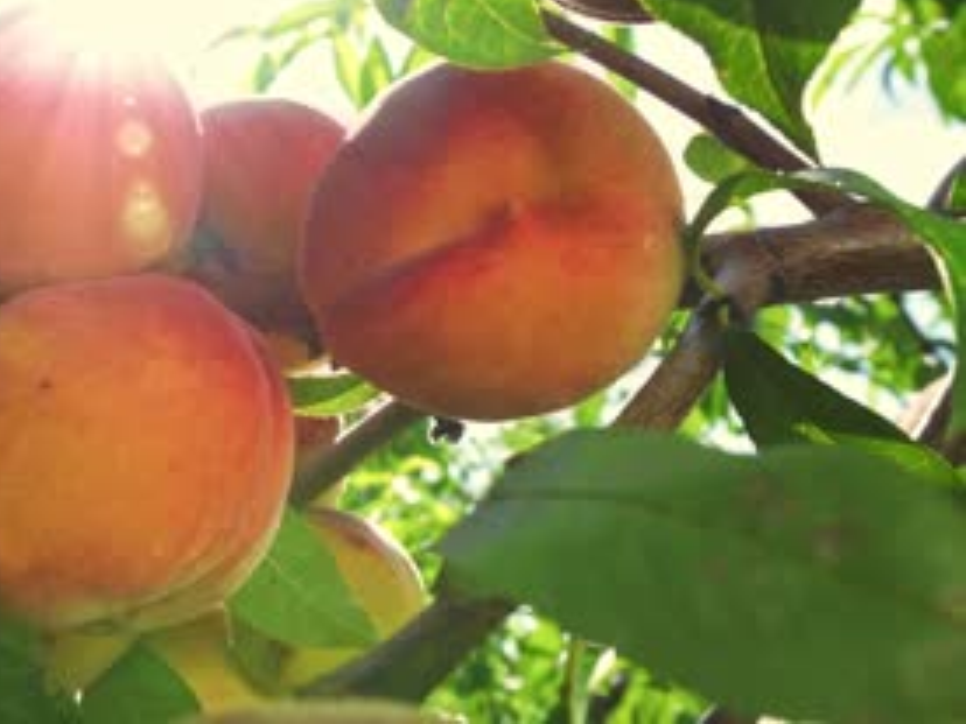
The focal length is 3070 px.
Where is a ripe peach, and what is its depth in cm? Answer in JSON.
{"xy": [495, 243], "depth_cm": 61.3}
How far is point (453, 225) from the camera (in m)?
0.617
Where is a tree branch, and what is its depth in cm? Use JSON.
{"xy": [558, 26], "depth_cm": 64.1}
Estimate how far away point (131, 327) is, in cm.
58.6
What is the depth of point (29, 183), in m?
0.606
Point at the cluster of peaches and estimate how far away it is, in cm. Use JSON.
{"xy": [103, 306], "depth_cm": 59.3}
